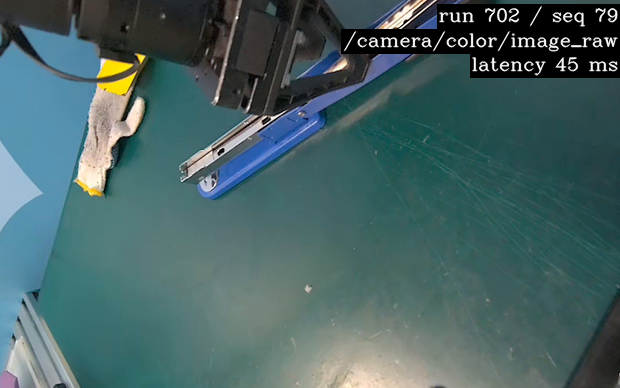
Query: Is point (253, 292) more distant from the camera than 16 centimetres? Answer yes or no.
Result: yes
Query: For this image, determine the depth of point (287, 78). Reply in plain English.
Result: Point (287, 78) has a depth from the camera of 21.4 centimetres.
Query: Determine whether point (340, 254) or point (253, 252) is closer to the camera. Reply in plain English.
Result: Of point (340, 254) and point (253, 252), the camera is closer to point (340, 254).
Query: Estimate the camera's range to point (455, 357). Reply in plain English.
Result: Seen from the camera, point (455, 357) lies at a depth of 20.7 centimetres.
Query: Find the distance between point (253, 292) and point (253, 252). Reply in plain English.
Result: The Euclidean distance from point (253, 292) to point (253, 252) measures 3.1 centimetres.
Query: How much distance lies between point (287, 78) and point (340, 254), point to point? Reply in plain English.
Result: The real-world distance between point (287, 78) and point (340, 254) is approximately 11.8 centimetres.
